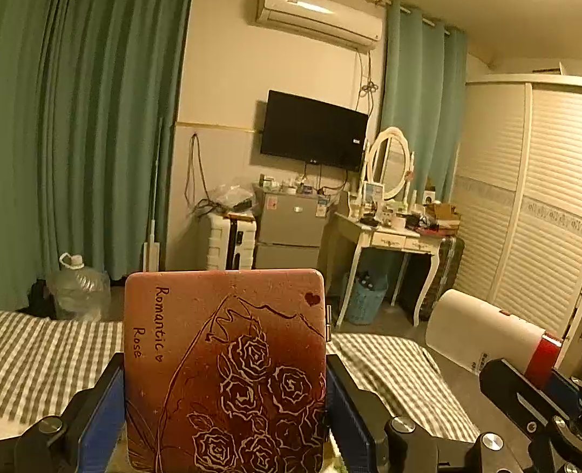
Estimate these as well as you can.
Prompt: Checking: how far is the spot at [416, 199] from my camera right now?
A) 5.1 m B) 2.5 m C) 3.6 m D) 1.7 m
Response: B

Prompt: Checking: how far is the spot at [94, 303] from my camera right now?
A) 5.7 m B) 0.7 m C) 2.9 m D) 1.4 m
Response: D

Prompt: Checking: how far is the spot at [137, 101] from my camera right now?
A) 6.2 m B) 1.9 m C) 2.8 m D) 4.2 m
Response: B

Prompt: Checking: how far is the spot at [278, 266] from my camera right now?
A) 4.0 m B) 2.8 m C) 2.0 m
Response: C

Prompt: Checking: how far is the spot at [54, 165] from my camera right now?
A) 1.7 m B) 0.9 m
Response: A

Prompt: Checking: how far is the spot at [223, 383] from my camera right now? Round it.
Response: 0.1 m

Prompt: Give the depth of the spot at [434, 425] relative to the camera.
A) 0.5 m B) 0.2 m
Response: A

